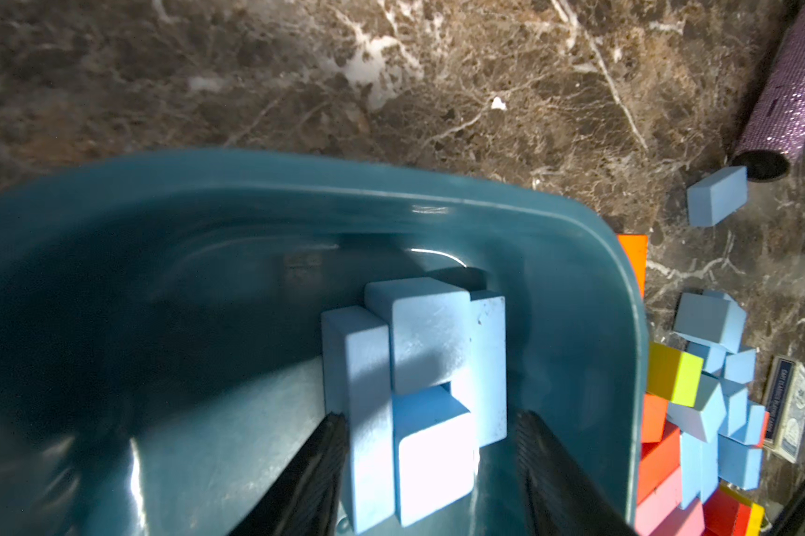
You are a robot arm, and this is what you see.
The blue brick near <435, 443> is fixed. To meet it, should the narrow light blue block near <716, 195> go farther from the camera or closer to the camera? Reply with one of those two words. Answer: closer
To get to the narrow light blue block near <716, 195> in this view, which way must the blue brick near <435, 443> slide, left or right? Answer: right
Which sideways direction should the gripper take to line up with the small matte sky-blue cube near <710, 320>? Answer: right
